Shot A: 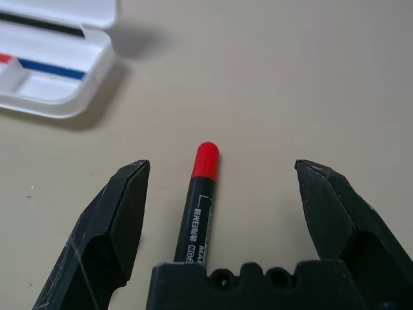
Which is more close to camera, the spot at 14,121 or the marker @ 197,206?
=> The marker @ 197,206
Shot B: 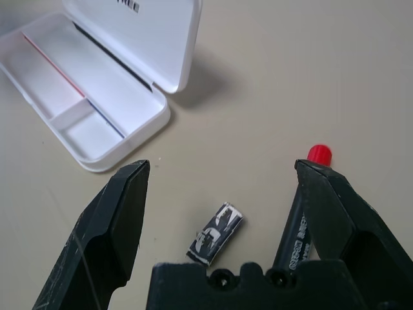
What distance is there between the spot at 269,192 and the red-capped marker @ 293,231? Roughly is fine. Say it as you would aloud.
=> Three centimetres
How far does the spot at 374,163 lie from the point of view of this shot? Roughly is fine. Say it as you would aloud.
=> Nineteen centimetres
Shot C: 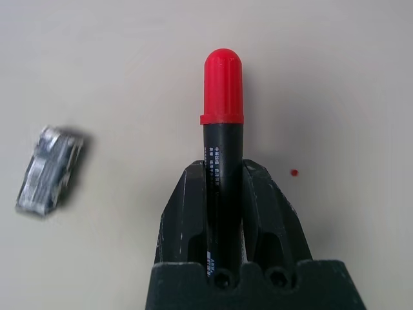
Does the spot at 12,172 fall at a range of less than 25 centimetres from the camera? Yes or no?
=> Yes
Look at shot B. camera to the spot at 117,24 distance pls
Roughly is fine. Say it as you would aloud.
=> Twenty-four centimetres
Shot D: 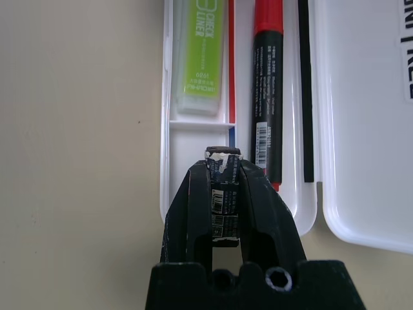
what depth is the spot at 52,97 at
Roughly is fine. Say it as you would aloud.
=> Thirteen centimetres
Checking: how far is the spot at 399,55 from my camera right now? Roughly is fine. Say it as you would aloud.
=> Twelve centimetres
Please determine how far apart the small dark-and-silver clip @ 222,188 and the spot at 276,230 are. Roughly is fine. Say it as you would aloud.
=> Three centimetres
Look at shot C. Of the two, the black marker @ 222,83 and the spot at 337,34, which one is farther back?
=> The spot at 337,34
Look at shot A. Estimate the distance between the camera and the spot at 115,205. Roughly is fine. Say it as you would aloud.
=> Nine centimetres
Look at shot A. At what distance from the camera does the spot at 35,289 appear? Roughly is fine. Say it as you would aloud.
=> Fourteen centimetres
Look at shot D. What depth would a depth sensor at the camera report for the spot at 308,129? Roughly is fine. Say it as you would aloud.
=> Fifteen centimetres
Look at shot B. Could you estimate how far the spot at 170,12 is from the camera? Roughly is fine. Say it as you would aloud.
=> Nineteen centimetres
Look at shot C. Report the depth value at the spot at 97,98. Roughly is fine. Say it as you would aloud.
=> Fourteen centimetres
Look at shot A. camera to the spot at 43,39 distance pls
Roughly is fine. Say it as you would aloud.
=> Twenty-four centimetres
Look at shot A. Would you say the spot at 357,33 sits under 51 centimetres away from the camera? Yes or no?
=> Yes
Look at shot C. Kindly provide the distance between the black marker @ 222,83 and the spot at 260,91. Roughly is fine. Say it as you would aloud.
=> Four centimetres
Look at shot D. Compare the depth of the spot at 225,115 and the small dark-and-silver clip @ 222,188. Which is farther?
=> The spot at 225,115
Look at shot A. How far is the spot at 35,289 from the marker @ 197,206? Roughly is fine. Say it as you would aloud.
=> Ten centimetres
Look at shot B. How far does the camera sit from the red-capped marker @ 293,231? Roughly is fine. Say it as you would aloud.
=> Sixteen centimetres
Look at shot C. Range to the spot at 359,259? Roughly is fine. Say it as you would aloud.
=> Fifteen centimetres
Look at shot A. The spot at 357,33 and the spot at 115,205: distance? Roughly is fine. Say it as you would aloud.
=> Thirty-six centimetres
